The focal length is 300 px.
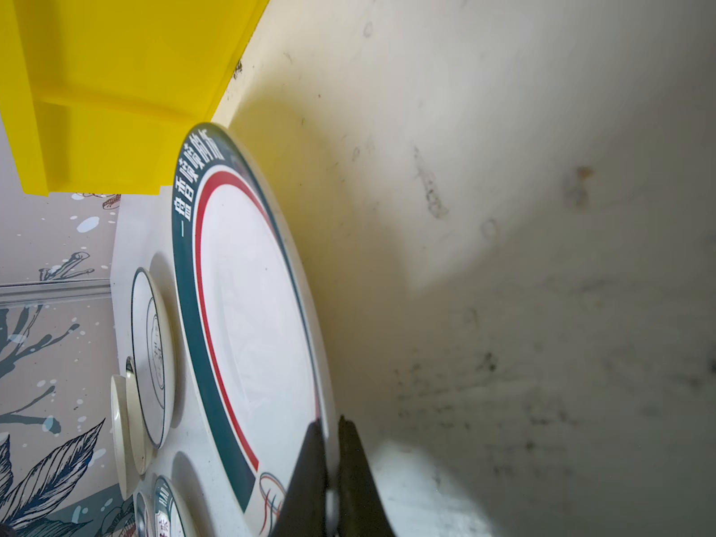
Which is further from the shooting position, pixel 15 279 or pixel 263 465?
pixel 15 279

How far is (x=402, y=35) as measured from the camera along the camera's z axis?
86mm

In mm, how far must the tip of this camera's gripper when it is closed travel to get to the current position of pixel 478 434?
43

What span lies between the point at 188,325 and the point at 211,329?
0.022m

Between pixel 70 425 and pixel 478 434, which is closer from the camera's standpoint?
pixel 478 434

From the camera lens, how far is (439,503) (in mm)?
90

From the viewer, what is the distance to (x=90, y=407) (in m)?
0.689

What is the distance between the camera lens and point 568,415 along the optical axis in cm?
6.7

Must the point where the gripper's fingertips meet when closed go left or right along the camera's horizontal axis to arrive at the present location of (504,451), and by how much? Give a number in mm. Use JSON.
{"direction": "right", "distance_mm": 44}

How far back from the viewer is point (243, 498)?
0.158m

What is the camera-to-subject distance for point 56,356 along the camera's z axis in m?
0.681

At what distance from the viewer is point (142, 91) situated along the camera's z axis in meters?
0.154

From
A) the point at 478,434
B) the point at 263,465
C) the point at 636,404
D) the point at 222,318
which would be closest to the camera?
the point at 636,404

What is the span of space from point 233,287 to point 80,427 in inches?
33.27

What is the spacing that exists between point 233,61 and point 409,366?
0.562 ft

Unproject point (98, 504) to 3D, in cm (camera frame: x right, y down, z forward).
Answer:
(-59.0, 50.0, 63.9)

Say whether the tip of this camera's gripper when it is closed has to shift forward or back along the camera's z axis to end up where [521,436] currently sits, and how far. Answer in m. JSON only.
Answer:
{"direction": "back", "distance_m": 0.021}

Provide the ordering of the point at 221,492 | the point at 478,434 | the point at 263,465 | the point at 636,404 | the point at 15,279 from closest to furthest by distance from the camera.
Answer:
the point at 636,404 < the point at 478,434 < the point at 263,465 < the point at 221,492 < the point at 15,279

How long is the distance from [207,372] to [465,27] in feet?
0.690

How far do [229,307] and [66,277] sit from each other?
0.852 meters

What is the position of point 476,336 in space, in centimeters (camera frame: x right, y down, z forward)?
(2.9, 1.6, 7.9)

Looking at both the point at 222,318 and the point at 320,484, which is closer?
the point at 320,484

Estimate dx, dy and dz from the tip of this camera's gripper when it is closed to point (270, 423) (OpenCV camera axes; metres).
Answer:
(-0.035, 0.023, 0.054)

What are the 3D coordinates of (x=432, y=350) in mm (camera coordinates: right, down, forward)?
(20, 21, 88)

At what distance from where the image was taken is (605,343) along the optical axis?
0.203ft

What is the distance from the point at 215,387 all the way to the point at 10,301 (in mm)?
870

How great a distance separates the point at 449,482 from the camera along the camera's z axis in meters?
0.087
